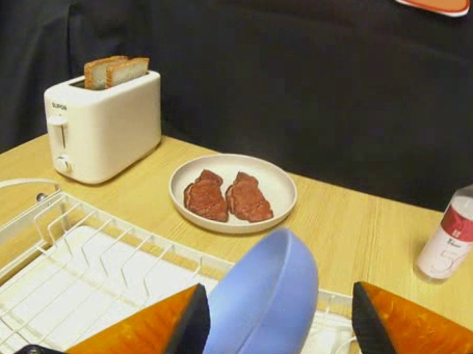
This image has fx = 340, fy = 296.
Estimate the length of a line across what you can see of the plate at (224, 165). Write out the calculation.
Real size ≈ 18.8 cm
Edge pixels: (169, 191), (297, 197)
Apparent size = √((297 − 169)² + (197 − 191)²) = 128 px
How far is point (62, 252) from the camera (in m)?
0.317
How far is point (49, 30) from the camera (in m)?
0.685
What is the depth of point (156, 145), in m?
0.611
